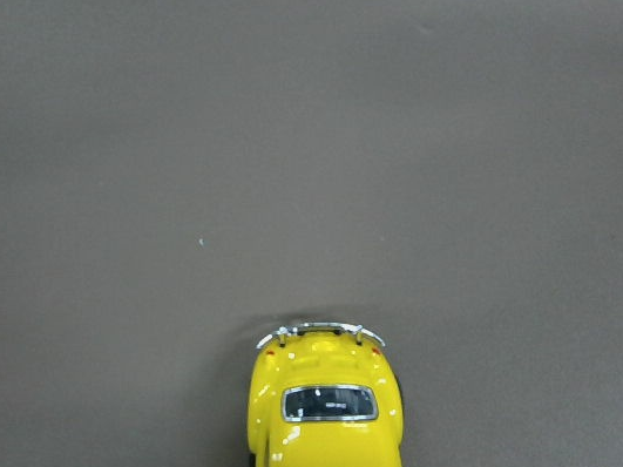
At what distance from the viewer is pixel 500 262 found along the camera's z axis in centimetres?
19.7

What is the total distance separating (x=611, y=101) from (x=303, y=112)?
0.12 meters

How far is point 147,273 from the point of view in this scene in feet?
0.61

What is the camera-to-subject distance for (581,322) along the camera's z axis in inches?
7.65

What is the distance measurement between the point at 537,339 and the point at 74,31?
20.6 cm

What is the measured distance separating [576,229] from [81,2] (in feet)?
0.68

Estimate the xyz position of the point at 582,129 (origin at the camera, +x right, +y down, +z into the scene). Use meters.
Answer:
(0.103, -0.040, 0.212)

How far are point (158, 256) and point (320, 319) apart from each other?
6.1 cm

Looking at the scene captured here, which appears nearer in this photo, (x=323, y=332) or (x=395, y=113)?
(x=323, y=332)

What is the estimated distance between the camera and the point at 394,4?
219 millimetres

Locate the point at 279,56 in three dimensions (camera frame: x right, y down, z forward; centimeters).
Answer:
(-1.2, -6.9, 21.0)

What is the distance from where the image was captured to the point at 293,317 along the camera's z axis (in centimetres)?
18.7

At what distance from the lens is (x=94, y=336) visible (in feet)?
0.59

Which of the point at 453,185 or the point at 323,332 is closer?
the point at 323,332

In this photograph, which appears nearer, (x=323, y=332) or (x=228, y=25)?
(x=323, y=332)

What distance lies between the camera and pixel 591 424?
7.32 inches

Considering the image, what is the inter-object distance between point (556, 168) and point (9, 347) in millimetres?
205

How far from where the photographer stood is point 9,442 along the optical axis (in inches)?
6.76

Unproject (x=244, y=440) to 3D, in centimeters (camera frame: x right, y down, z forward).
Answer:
(-2.2, 6.8, 17.7)

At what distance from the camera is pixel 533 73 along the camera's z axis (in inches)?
8.50

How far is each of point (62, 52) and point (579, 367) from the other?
221 mm
